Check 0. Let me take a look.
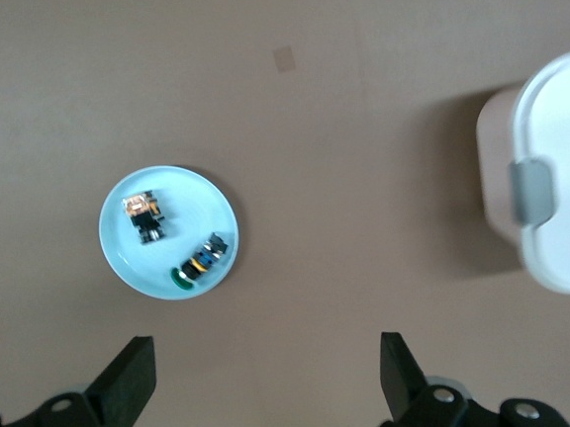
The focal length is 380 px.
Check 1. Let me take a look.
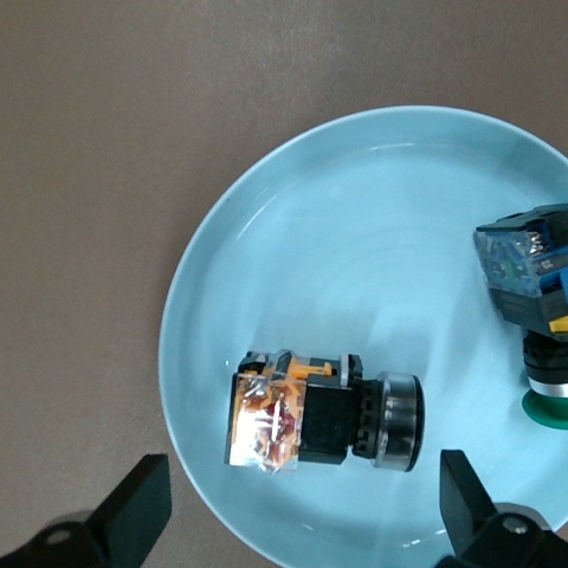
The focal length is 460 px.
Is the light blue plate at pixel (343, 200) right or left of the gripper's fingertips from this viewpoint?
right
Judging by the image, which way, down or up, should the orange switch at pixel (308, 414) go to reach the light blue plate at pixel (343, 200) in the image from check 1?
up
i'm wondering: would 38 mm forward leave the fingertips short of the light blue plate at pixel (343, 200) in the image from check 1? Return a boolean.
false
